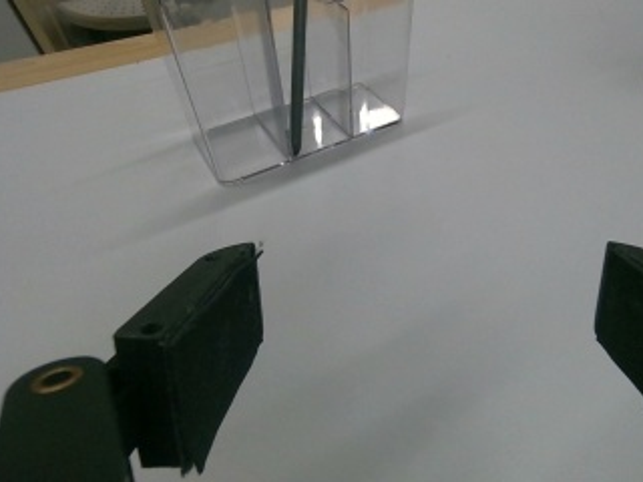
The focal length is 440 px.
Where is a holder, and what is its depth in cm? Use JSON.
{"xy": [228, 35], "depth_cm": 19.3}
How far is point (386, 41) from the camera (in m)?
0.241
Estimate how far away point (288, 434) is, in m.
0.162
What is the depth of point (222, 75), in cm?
20.5
